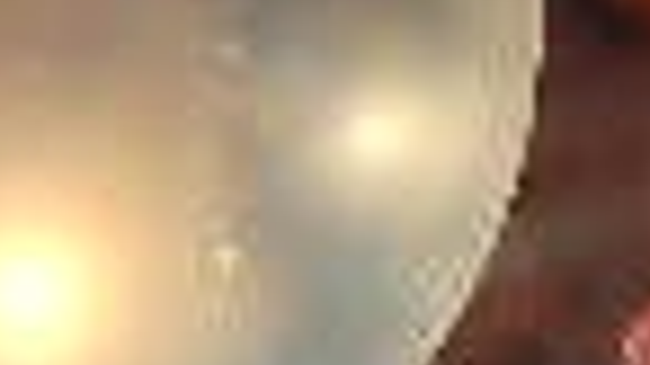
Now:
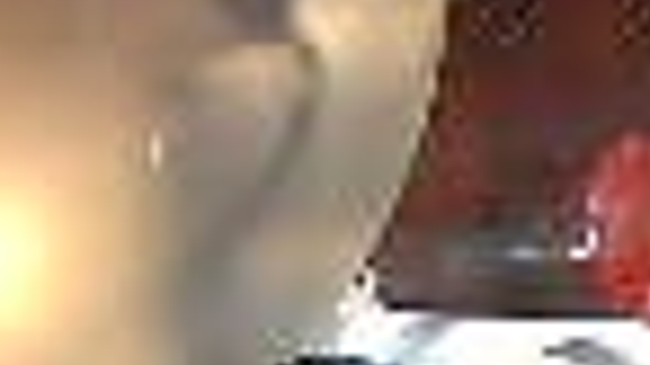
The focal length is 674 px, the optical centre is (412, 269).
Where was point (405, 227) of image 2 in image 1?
[452, 344]
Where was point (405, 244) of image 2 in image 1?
[445, 359]
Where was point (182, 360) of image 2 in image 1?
out of view
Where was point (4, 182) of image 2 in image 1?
[86, 255]
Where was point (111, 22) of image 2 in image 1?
[215, 121]
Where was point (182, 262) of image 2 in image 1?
[239, 362]
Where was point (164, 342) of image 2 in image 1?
out of view
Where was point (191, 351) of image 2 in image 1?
out of view
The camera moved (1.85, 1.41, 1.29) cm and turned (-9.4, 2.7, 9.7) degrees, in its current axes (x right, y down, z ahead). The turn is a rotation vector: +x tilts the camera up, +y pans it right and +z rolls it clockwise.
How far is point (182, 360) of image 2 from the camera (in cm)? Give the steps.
In image 1: out of view, so can't triangulate
Depth: about 40.4 cm
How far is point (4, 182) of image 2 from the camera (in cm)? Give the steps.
In image 1: (86, 255)
Lens distortion: too large to triangulate
Depth: about 32.3 cm
